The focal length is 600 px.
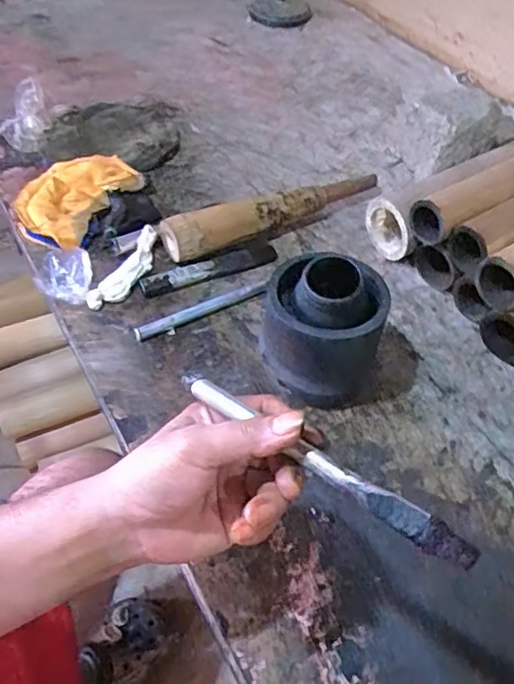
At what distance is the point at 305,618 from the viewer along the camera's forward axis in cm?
44.1

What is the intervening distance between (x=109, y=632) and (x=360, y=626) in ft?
1.83

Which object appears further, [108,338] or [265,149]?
[265,149]

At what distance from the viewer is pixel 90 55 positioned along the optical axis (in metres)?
0.94

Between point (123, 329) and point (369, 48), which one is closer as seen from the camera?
point (123, 329)

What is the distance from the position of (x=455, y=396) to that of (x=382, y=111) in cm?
54.5

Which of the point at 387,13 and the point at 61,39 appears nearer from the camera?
the point at 61,39

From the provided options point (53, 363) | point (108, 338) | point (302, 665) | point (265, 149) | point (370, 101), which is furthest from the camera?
point (53, 363)

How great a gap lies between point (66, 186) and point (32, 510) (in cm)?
48.3

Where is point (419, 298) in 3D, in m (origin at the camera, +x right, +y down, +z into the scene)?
(0.179, -0.049, 0.665)

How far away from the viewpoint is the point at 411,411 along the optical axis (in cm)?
56.6

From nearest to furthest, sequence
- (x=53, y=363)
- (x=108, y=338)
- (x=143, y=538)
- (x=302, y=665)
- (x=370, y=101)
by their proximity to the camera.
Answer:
(x=143, y=538)
(x=302, y=665)
(x=108, y=338)
(x=370, y=101)
(x=53, y=363)

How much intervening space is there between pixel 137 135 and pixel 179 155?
6.1cm

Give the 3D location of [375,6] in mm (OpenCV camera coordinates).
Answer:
(223, -629, 1135)

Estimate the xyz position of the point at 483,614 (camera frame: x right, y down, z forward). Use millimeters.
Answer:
(171, 206, 451)

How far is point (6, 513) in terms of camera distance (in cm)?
35.0

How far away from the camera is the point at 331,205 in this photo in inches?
28.88

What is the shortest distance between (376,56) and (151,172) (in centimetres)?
49.9

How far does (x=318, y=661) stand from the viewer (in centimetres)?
42.2

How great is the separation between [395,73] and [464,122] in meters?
0.32

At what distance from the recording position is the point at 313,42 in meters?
1.03

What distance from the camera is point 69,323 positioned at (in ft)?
1.98

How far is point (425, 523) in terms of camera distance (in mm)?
307
